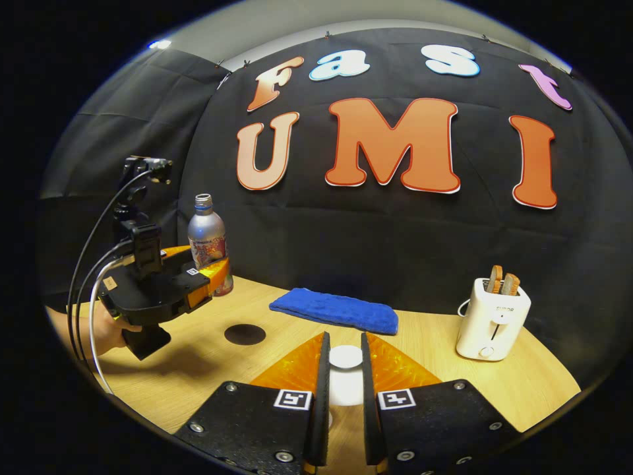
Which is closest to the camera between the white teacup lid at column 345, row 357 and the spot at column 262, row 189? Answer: white teacup lid at column 345, row 357
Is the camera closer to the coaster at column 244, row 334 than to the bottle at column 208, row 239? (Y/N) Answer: N
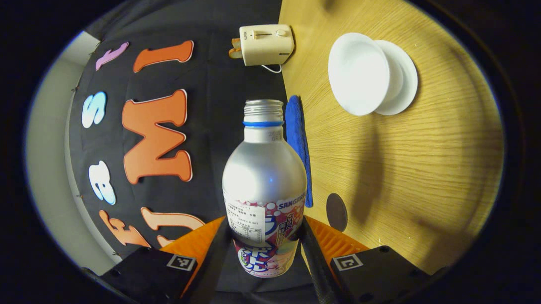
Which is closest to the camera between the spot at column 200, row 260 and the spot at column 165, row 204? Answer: spot at column 200, row 260
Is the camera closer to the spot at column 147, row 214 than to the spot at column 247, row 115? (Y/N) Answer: N
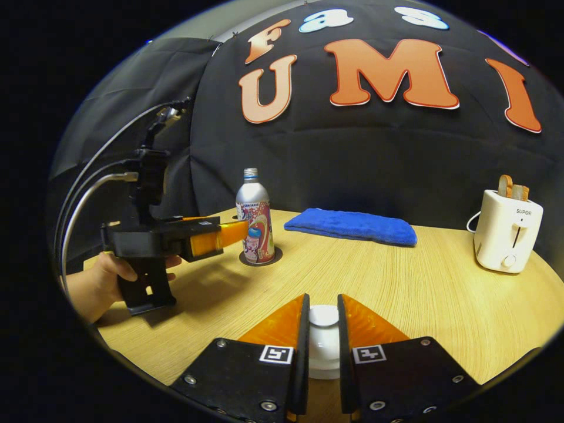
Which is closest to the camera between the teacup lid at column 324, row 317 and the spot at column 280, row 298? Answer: teacup lid at column 324, row 317
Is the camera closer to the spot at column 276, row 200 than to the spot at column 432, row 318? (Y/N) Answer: N
